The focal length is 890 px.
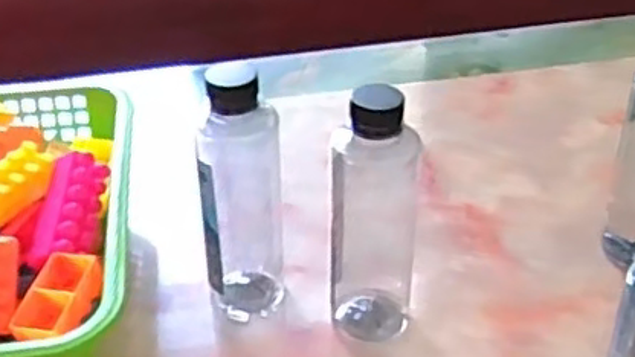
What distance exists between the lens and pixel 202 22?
131.3 centimetres

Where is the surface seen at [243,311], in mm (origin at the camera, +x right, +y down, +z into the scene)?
(-51, 93, 615)

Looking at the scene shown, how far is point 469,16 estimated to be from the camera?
4.446 ft

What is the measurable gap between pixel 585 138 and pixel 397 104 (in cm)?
33.0

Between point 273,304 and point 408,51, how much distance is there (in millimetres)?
380

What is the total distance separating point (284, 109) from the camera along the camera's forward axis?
70.6cm

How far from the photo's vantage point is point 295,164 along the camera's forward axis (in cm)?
69.8

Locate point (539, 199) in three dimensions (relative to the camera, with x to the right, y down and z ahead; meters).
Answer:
(0.178, 0.017, 0.710)

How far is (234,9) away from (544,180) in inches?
27.97

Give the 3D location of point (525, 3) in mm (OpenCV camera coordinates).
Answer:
(319, -267, 1359)

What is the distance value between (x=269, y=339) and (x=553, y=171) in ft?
0.964

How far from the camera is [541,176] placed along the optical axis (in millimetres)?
735

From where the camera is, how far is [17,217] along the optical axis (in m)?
0.589

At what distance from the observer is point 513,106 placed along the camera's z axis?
83.5 cm

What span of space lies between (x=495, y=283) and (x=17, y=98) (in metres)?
0.399

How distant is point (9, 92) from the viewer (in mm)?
718

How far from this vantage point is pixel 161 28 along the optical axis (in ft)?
4.297

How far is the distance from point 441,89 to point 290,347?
1.200 ft
